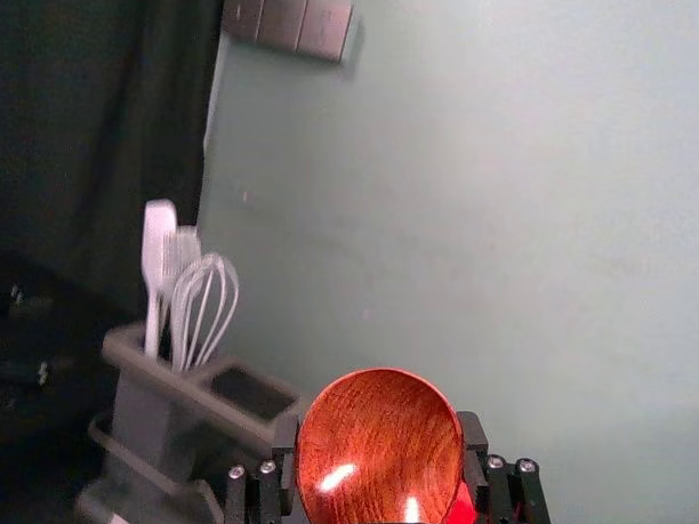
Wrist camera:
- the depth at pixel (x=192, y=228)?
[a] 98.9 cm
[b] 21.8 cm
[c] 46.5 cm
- [a] 98.9 cm
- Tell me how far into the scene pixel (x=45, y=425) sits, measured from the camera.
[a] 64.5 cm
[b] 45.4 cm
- [b] 45.4 cm
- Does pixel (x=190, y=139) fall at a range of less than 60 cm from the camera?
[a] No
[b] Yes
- [a] No
